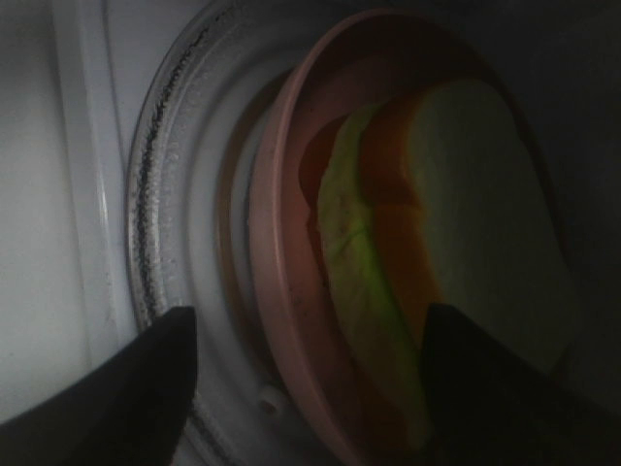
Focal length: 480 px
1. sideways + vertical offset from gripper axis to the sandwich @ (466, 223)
2.5 inches to the right and 0.0 inches up.
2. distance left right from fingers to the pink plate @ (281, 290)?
0.3 inches to the left.
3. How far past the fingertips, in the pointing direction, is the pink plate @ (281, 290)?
1.3 inches.
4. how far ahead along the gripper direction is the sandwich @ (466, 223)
3.0 inches.
